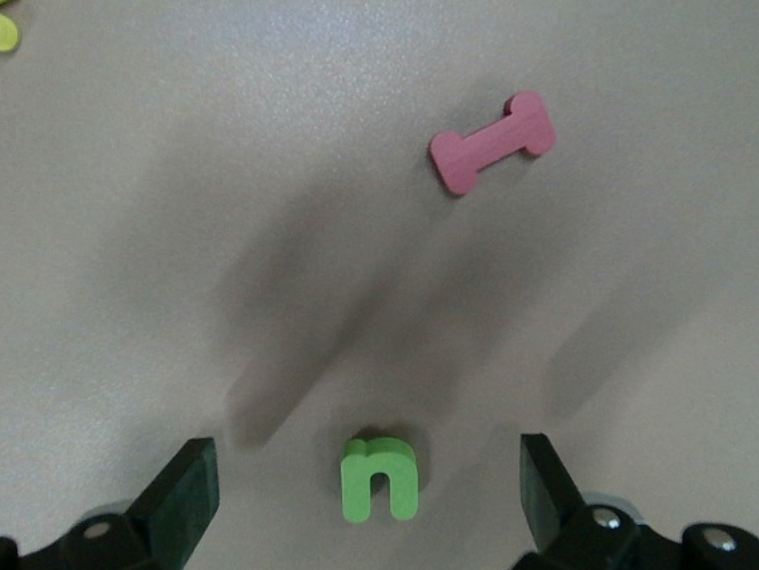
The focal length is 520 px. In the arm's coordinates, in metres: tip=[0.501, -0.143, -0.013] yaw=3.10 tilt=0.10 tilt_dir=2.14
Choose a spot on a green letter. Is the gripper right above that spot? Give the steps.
Green letter: pixel (357, 484)
Spot straight below the gripper: (369, 444)
Offset right in the image ~ -0.004 m
Offset up in the image ~ -0.006 m
Image right, in the arm's axes = (cos(yaw), sin(yaw)) = (cos(3.10), sin(3.10)) = (-0.999, 0.042)
Image up, in the arm's axes = (-sin(yaw), cos(yaw)) = (-0.042, -0.999)
Move = offset right * image right + offset up * image up = -0.004 * (-0.999, 0.042) + (-0.006) * (-0.042, -0.999) = (0.004, 0.006) m
Target = tip + move = (0.501, -0.143) + (0.004, 0.006) = (0.505, -0.137) m
Length of the move = sqrt(0.004**2 + 0.006**2) = 0.007 m
Lined up (within 0.02 m)? 0.007 < 0.02, so yes
